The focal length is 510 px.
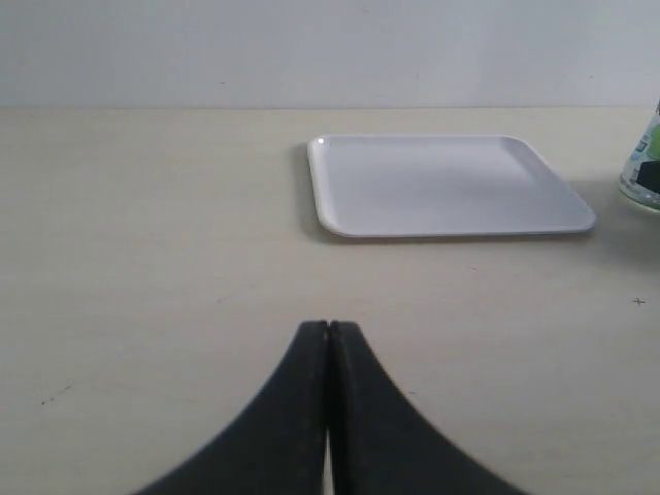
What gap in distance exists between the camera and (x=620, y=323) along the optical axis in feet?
1.227

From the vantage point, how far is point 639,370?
33.9cm

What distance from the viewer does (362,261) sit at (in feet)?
1.362

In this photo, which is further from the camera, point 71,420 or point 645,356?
point 645,356

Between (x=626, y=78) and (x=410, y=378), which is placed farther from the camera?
(x=626, y=78)

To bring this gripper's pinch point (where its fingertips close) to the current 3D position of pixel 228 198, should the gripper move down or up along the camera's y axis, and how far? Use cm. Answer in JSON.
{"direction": "up", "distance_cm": 5.7}

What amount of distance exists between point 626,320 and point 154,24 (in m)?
0.554

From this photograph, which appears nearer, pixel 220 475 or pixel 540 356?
pixel 220 475

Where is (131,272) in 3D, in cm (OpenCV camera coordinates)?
(-15.1, 3.7, 39.1)

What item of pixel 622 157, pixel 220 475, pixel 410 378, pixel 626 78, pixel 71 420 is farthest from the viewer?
pixel 626 78

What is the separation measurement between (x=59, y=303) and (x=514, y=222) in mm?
381

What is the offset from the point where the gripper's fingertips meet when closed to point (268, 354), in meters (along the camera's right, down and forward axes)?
(-0.041, 0.053, 0.213)

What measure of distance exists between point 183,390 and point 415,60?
1.647 feet

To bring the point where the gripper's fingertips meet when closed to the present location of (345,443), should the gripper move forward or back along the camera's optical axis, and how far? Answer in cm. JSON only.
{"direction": "back", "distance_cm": 4.3}

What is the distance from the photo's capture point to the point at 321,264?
0.409m

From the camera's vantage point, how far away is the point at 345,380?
89mm

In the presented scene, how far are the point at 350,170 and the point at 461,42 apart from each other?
0.820 feet

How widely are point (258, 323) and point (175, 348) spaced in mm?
56

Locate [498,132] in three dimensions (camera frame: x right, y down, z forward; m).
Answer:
(0.213, -0.115, 0.638)

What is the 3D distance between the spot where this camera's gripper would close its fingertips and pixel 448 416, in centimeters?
21.2

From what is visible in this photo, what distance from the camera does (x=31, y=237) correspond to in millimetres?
419

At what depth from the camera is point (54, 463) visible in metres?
0.268

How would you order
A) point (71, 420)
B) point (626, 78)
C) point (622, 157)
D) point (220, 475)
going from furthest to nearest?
point (626, 78), point (622, 157), point (71, 420), point (220, 475)

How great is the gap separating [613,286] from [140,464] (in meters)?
0.361

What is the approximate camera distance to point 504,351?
0.346m

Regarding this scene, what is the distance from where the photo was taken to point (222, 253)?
1.360 ft

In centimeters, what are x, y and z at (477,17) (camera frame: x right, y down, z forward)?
(18.3, -25.4, 62.7)
